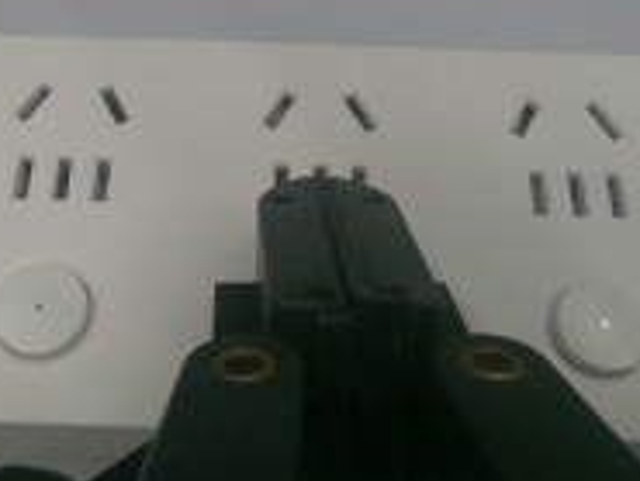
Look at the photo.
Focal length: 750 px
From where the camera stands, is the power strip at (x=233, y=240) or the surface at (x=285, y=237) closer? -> The surface at (x=285, y=237)
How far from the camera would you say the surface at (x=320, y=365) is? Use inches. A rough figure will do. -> 3 in
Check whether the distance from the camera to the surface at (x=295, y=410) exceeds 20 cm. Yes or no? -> No
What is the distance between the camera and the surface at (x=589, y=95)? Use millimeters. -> 134 mm
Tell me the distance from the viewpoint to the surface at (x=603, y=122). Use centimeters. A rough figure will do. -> 13 cm
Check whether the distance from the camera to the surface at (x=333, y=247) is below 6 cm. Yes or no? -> No
